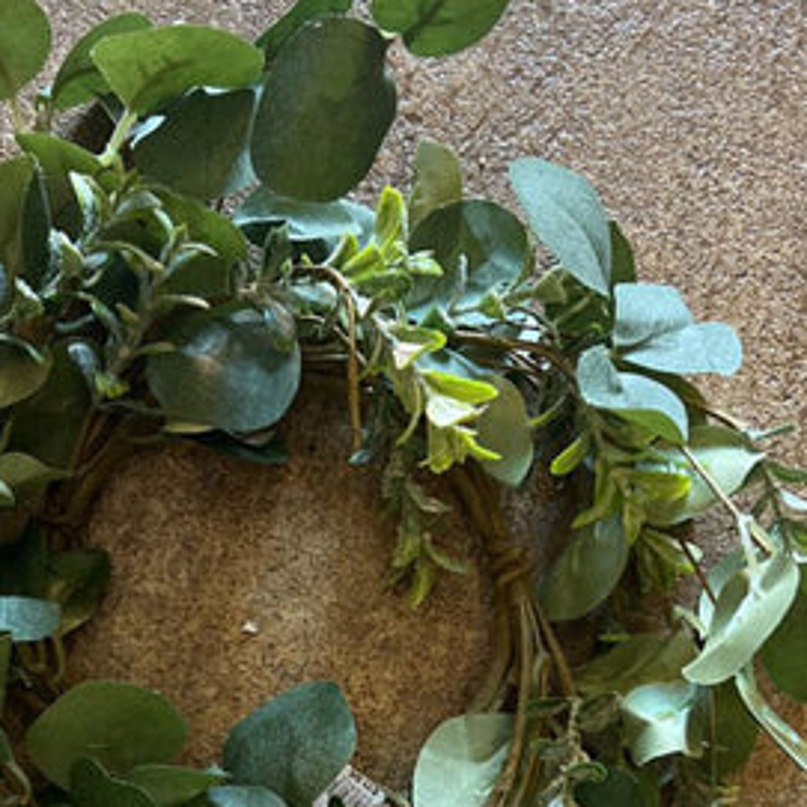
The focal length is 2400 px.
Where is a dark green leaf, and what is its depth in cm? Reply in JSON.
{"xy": [323, 111], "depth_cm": 72.5}
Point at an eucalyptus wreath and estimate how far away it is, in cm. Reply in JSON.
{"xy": [212, 343], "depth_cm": 72.7}
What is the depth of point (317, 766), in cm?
73.3
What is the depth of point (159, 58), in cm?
70.1
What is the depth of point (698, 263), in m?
0.80
